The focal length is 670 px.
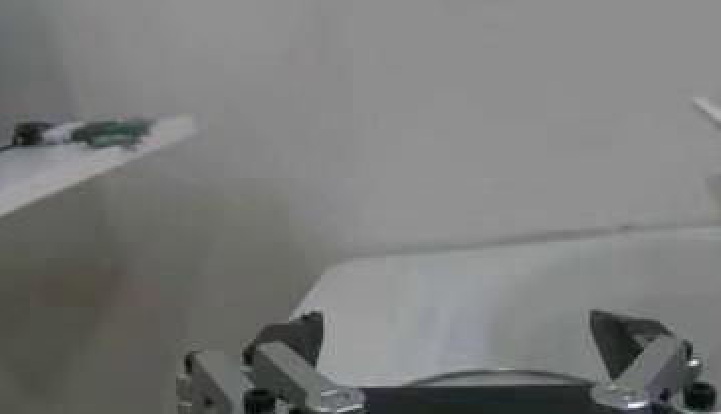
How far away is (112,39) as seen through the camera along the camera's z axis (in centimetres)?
82.4

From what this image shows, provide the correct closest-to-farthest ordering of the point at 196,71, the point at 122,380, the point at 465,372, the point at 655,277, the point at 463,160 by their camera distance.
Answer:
the point at 465,372
the point at 655,277
the point at 463,160
the point at 196,71
the point at 122,380

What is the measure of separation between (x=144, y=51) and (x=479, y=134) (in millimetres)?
416

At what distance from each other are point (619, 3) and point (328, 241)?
432 millimetres

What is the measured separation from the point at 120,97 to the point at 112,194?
130 mm

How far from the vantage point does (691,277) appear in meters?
0.588

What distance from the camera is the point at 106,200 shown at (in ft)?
2.951

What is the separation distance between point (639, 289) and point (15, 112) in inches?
31.03

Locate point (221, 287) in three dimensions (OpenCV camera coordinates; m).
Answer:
(-0.179, 0.104, 0.892)

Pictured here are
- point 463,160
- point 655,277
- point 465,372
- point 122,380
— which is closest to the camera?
point 465,372

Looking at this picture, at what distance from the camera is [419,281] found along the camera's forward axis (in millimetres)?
704

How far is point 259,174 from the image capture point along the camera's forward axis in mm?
825

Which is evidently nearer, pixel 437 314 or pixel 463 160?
pixel 437 314

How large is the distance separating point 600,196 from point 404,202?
0.224m

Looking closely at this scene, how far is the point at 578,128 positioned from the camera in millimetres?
703

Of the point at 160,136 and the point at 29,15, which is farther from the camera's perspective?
the point at 29,15

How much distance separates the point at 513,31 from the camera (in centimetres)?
69.0

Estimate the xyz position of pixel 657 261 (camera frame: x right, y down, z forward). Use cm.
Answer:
(29.4, 5.4, 63.4)

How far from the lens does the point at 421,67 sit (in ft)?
2.395

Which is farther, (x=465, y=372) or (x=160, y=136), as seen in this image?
(x=160, y=136)

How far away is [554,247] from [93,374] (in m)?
0.680

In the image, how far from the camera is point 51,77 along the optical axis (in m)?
0.863

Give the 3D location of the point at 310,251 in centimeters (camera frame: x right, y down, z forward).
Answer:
(-6.0, 5.4, 83.9)
